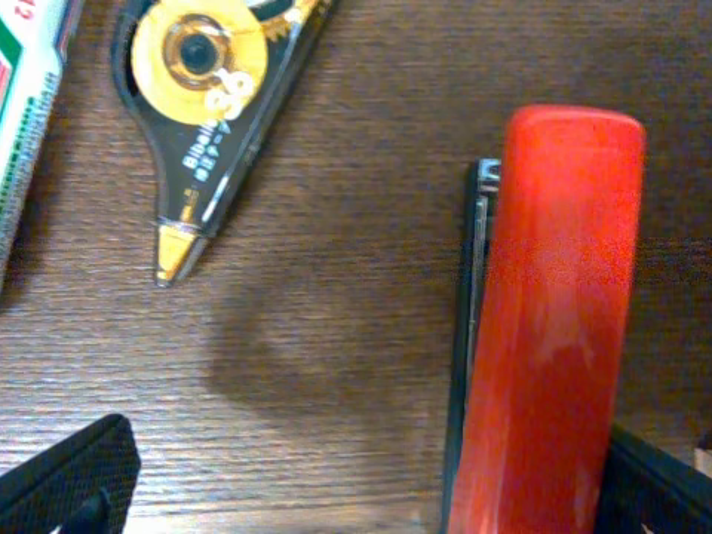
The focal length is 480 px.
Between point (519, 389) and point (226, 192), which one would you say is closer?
point (519, 389)

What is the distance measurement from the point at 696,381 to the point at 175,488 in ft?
0.42

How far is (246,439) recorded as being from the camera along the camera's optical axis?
0.384 feet

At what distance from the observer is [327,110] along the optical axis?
117 mm

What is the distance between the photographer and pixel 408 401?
0.381 feet

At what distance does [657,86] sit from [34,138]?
147 mm

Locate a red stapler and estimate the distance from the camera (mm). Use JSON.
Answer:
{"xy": [552, 310], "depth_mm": 72}

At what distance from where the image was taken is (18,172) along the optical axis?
10.7 centimetres

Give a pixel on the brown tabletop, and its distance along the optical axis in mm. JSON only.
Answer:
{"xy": [312, 341], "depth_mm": 117}

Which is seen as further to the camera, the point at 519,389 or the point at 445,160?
the point at 445,160

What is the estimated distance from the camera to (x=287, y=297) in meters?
0.12

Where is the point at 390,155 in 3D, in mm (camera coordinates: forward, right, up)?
(117, 8, 27)

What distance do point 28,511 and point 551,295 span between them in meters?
0.08

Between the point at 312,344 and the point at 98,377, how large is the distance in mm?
53

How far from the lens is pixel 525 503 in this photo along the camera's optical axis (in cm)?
7.2

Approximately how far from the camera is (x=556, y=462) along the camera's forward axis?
0.07m

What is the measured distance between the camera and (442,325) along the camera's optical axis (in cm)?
11.6

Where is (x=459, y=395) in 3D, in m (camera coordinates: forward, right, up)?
(0.113, 0.024, -0.030)

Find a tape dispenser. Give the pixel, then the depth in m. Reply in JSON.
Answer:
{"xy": [215, 97], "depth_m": 0.104}
